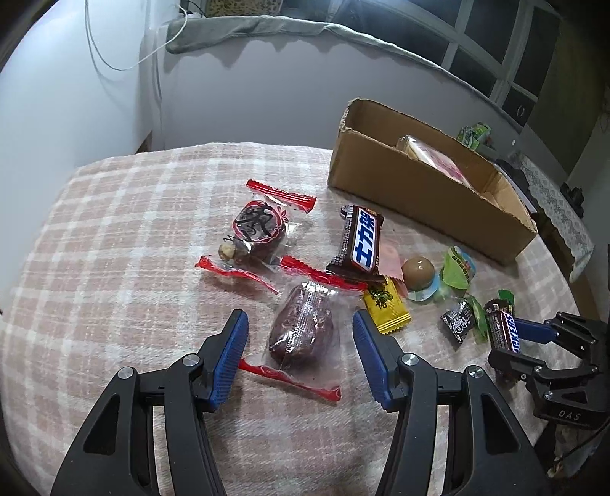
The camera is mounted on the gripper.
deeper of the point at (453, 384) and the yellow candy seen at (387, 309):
yellow candy seen at (387, 309)
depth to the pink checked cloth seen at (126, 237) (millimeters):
153
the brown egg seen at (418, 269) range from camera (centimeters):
16
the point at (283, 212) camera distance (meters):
0.16
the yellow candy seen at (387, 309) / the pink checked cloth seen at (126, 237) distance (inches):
8
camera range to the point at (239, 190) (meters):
0.20
